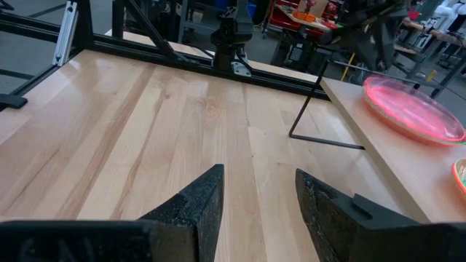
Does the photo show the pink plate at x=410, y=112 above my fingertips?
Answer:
yes
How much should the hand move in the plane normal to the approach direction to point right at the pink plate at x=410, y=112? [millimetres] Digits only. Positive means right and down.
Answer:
(272, 46)
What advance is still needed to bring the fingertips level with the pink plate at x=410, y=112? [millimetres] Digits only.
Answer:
262
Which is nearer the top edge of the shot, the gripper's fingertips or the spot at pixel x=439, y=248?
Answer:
the gripper's fingertips
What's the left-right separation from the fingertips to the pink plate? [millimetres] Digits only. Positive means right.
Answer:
272
